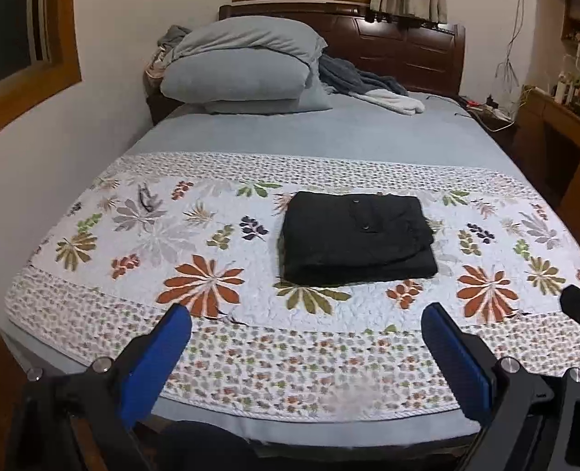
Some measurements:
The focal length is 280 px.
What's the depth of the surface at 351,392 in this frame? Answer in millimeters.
I'd say 393 mm.
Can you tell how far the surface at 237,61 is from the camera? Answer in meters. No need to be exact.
1.04 m from the camera.
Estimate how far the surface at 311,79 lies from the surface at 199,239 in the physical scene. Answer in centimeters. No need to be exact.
It comes to 96 cm.
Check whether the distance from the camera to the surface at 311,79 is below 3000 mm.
yes
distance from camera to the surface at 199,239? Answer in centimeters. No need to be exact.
I'd say 64 cm.
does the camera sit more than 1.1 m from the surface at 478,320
no
